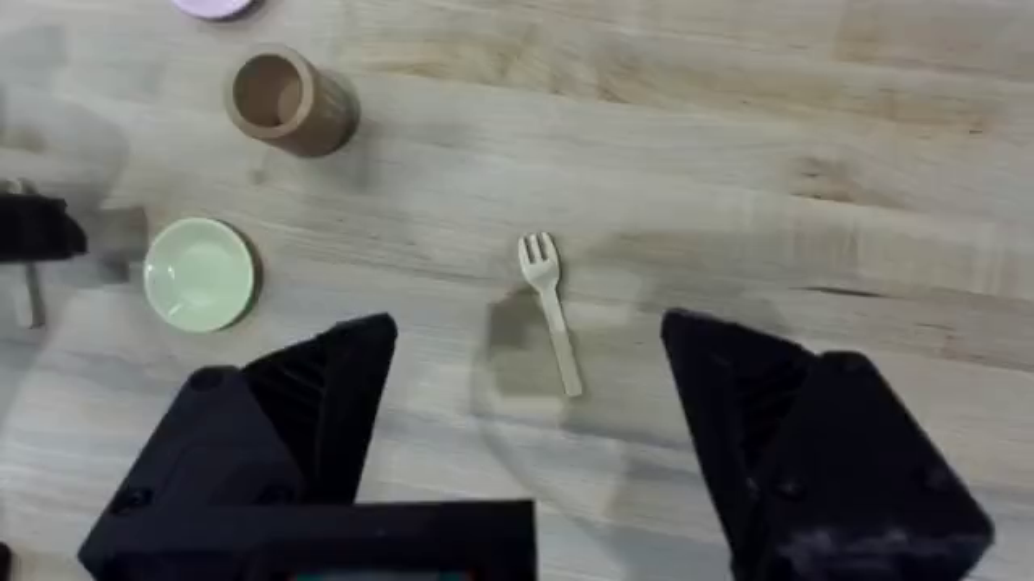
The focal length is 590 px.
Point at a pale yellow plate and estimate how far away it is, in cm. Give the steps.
Pixel: (199, 265)
Edges: (199, 218), (199, 331)
Span in pixels = 331 - 218 = 113 px
Physical span ≈ 7.9 cm
Depth = focal length · physical span / span in pixels = 590 · 7.9 / 113 = 41.2 cm
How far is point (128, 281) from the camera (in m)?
0.424
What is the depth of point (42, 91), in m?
0.427
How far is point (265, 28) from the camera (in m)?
0.414
